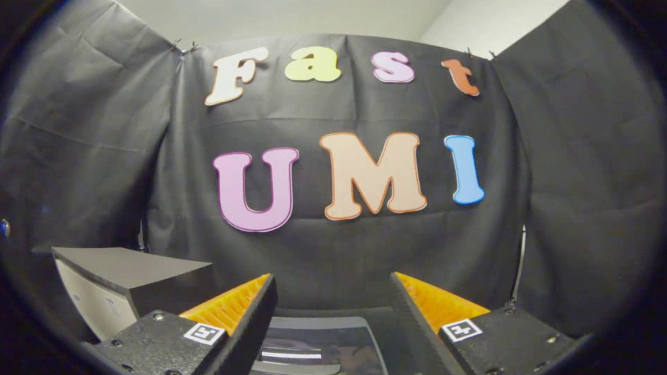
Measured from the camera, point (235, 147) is 715 mm away.
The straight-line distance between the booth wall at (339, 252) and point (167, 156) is 728 mm.
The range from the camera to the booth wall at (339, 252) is 666 mm.
